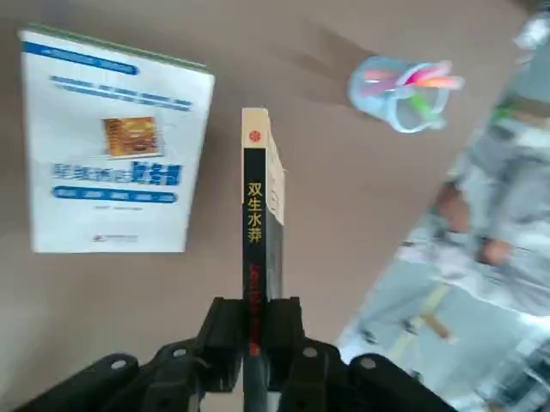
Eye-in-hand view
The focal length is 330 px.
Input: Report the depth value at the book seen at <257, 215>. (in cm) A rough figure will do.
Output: 14
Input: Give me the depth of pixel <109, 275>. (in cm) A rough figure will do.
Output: 49
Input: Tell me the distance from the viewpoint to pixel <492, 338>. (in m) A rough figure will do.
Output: 3.60
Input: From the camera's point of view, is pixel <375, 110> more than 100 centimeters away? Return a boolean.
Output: false
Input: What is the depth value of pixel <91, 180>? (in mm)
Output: 370
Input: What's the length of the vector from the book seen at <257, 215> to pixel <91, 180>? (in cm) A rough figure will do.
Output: 31
